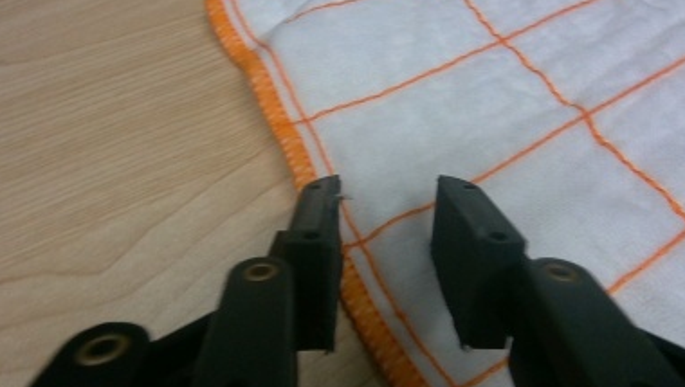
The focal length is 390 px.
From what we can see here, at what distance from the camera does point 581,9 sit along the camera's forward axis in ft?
0.503

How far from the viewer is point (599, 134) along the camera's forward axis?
12.6 centimetres

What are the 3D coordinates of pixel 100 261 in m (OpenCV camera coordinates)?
(-0.072, 0.020, 0.117)

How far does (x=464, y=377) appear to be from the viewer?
81 mm

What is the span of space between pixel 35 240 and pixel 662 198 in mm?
191

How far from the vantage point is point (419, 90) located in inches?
5.48

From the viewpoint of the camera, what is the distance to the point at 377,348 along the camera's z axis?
0.291 ft

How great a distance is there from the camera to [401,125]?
5.23 inches

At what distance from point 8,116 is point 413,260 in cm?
15.7

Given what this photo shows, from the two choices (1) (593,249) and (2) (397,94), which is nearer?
(1) (593,249)

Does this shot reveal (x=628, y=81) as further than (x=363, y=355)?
Yes

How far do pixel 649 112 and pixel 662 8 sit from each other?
5.6 cm

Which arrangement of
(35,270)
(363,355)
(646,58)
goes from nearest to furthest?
1. (363,355)
2. (35,270)
3. (646,58)

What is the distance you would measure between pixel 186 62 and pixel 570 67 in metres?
0.145

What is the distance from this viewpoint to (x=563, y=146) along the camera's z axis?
0.124m

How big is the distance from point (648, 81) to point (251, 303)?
0.498 feet

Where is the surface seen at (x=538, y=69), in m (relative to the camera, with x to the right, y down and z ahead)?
(0.071, -0.045, 0.140)

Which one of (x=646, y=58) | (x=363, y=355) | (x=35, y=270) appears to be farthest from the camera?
(x=646, y=58)

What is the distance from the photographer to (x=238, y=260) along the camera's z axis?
11.4cm

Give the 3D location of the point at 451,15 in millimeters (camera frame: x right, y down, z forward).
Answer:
(44, -72, 157)

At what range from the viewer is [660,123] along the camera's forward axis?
0.413ft

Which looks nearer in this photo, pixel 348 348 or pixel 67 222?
pixel 348 348

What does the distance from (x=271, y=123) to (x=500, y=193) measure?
0.077 metres
